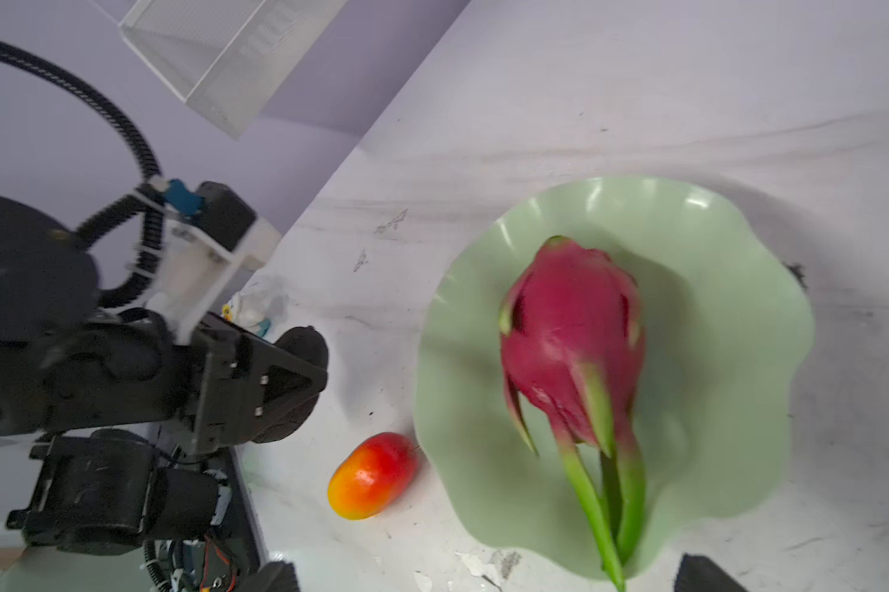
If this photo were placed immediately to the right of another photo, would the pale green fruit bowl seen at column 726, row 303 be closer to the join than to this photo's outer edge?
no
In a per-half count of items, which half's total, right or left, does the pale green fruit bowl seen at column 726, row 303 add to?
right
